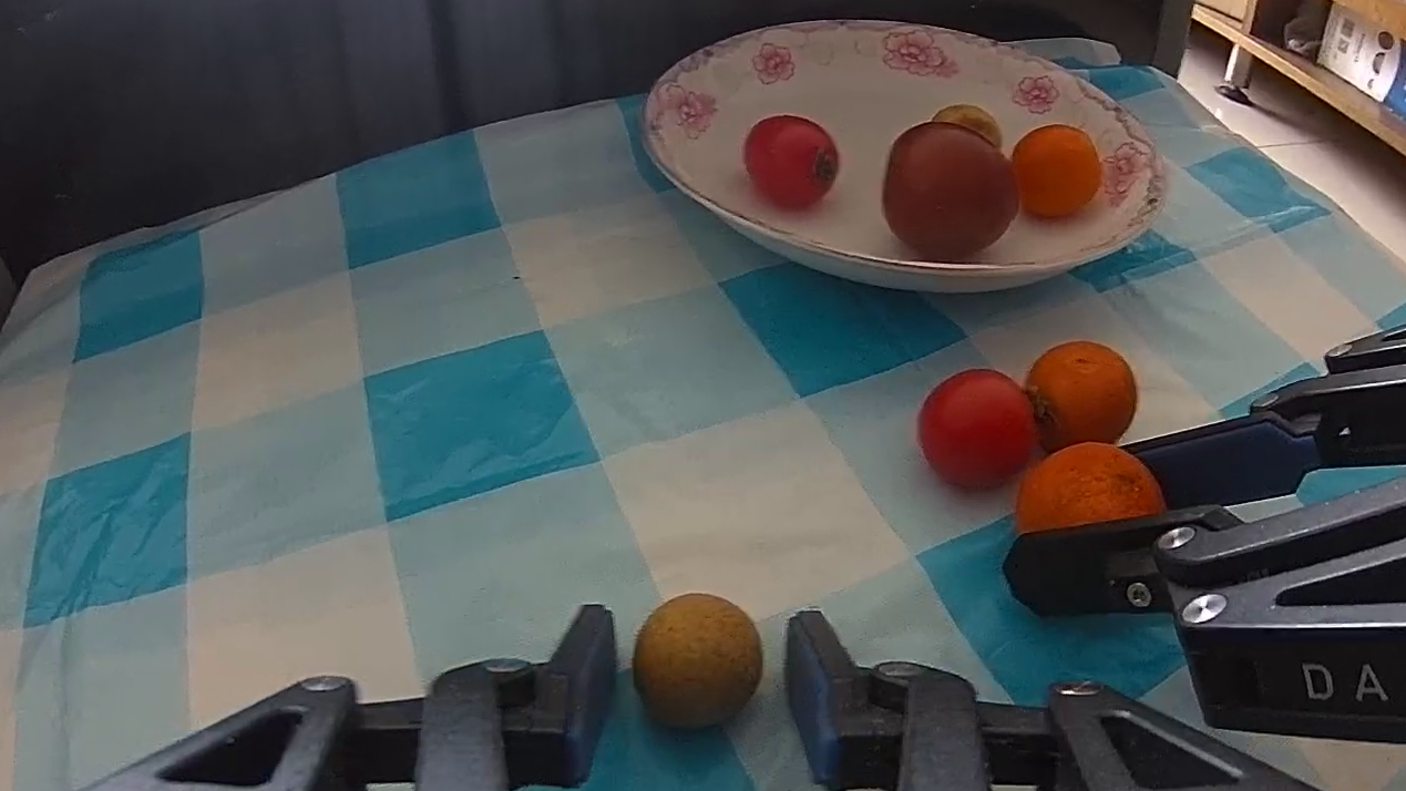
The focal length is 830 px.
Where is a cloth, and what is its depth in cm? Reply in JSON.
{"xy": [473, 432], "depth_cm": 20.5}
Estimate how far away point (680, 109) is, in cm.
27.2
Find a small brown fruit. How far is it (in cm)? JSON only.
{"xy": [697, 661], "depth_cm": 14.1}
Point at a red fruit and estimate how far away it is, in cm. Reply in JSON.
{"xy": [977, 429], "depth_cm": 17.9}
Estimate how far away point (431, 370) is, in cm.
22.0
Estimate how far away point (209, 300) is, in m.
0.243
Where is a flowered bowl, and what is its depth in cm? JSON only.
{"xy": [695, 105], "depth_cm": 27.9}
